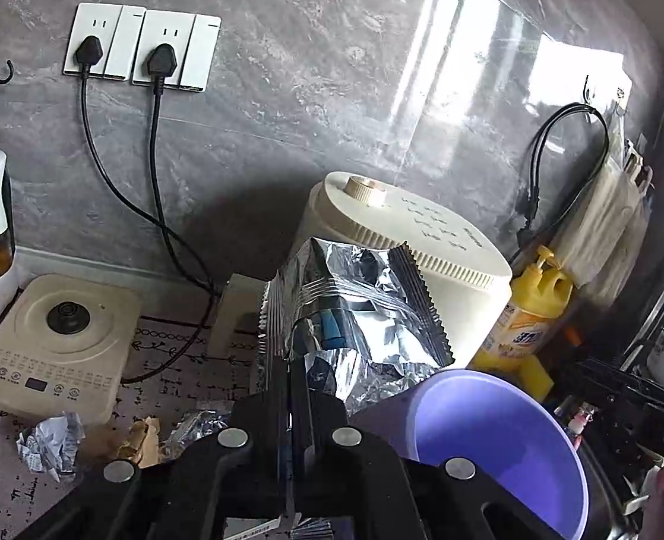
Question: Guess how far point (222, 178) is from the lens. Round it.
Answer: ~42cm

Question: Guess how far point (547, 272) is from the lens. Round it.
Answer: ~55cm

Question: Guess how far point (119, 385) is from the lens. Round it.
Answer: ~32cm

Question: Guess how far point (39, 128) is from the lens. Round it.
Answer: ~31cm

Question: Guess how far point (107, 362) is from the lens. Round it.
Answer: ~33cm

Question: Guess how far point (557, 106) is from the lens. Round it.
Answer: ~46cm

